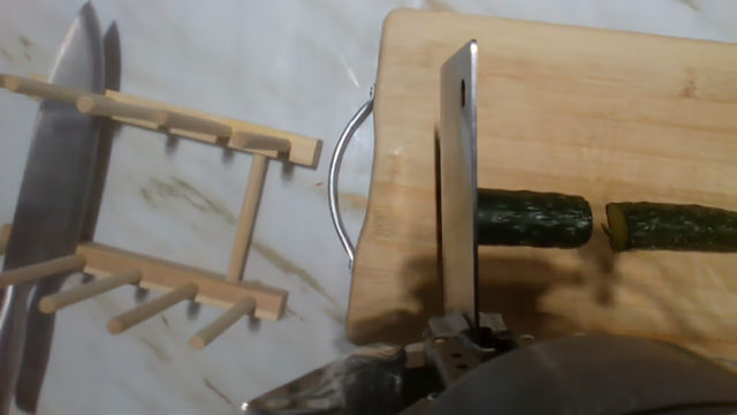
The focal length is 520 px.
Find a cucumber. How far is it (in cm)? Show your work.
Pixel: (671, 227)
Endpoints: (671, 204), (671, 249)
Size in pixels = 249 − 204 = 45 px
Physical size ≈ 2.8 cm
Depth = focal length × physical size ÷ size in pixels = 520 × 2.8 ÷ 45 = 32.4 cm
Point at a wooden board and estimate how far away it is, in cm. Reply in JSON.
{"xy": [646, 127], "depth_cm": 34.7}
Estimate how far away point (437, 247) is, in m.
0.359
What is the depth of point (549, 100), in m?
0.349
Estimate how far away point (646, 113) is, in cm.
34.6
